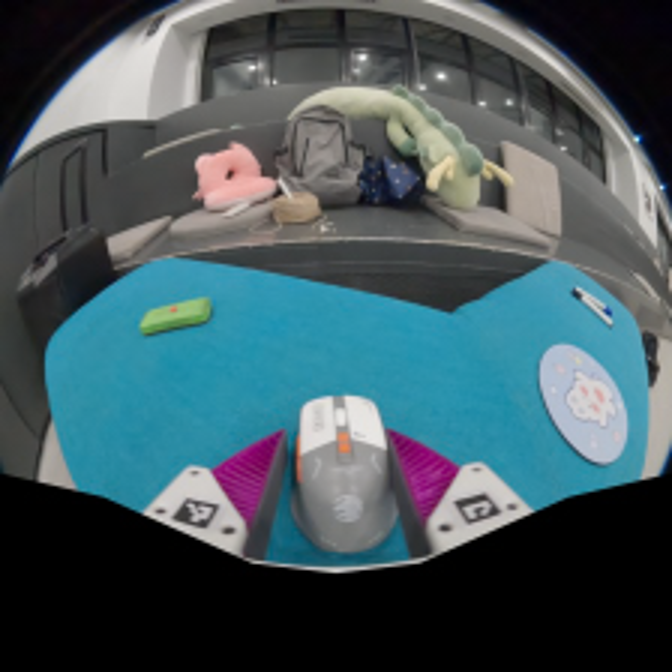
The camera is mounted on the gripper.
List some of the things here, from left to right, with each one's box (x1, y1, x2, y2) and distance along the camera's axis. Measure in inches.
gray cushion: [108, 216, 171, 264], 26.6 in
green case: [141, 297, 213, 336], 12.3 in
gray cushion: [171, 201, 273, 237], 27.9 in
pink neck pillow: [192, 144, 276, 210], 33.5 in
beige pouch: [273, 192, 321, 225], 28.1 in
gray backpack: [276, 105, 363, 207], 31.4 in
green dragon plush toy: [288, 87, 513, 210], 27.8 in
navy blue bag: [360, 156, 426, 207], 34.4 in
gray cushion: [423, 195, 555, 249], 29.9 in

